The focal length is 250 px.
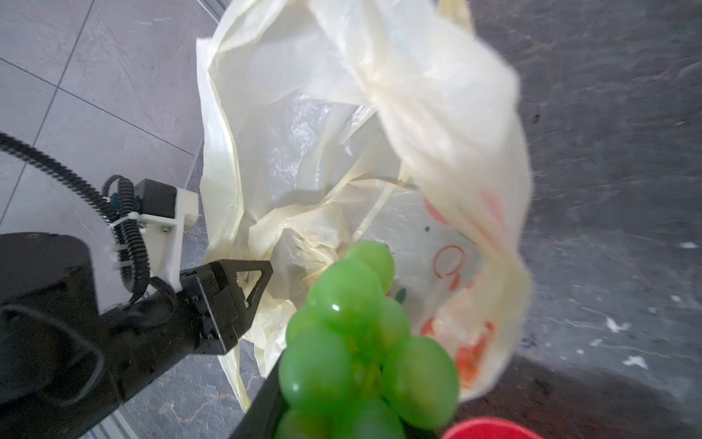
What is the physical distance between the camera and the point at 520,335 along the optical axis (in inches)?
8.86

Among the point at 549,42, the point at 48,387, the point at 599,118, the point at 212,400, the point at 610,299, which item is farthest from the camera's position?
the point at 212,400

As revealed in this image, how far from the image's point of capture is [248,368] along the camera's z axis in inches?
12.65

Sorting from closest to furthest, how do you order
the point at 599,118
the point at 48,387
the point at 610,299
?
1. the point at 48,387
2. the point at 610,299
3. the point at 599,118

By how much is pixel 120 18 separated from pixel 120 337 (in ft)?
1.62

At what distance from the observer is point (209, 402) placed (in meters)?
0.33

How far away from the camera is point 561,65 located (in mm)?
256

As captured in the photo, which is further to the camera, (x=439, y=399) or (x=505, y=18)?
(x=505, y=18)

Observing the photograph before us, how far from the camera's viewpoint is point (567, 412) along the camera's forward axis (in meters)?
0.21

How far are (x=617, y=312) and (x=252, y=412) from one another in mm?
276

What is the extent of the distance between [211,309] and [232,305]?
20 millimetres

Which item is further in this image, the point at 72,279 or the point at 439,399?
the point at 72,279

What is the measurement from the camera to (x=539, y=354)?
0.22 metres

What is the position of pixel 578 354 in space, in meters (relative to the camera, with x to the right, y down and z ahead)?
(0.183, 0.102, 0.210)

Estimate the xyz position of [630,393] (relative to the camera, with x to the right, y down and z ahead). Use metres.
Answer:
(0.207, 0.120, 0.196)

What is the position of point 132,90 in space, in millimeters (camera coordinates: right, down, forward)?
(-385, -214, 412)

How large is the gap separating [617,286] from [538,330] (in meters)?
0.07

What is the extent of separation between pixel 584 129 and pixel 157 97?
0.63 metres

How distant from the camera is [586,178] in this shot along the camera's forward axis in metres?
0.23

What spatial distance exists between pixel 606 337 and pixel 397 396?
0.778 ft

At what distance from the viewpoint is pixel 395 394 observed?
6.9 cm

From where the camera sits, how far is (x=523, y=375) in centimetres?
21.9

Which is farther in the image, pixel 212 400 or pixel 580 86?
pixel 212 400
